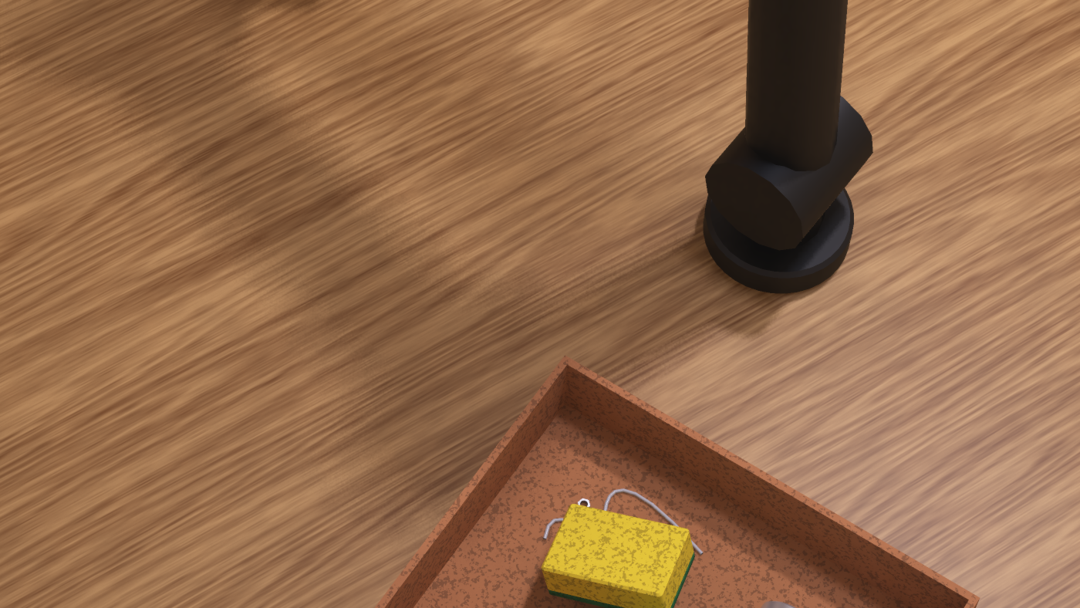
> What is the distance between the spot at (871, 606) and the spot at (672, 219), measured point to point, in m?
0.41
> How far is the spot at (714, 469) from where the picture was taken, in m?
2.10
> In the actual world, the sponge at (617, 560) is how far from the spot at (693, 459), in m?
0.14
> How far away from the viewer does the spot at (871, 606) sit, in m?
2.08
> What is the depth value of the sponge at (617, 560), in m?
2.02
